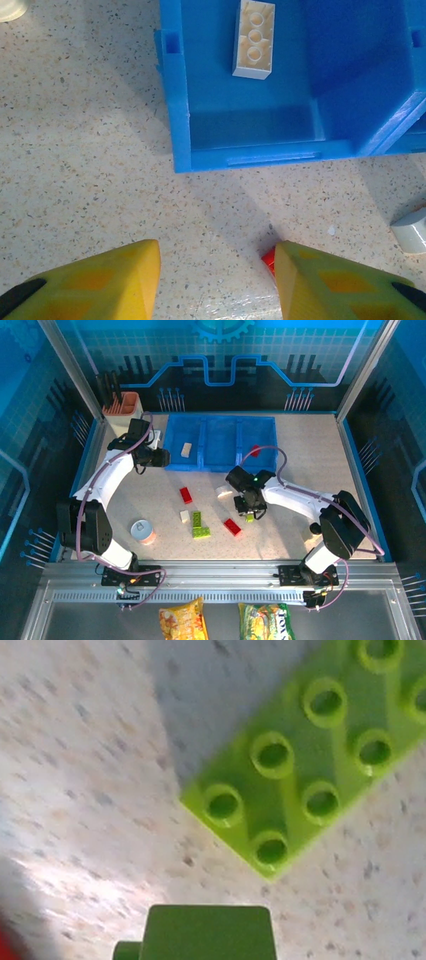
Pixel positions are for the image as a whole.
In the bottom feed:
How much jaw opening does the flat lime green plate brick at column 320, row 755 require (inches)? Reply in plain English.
I'd put it at 1.2 in.

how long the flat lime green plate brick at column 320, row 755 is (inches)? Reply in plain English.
It comes to about 2.5 in.

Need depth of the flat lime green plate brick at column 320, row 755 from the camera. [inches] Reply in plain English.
Depth: 5.0 in.

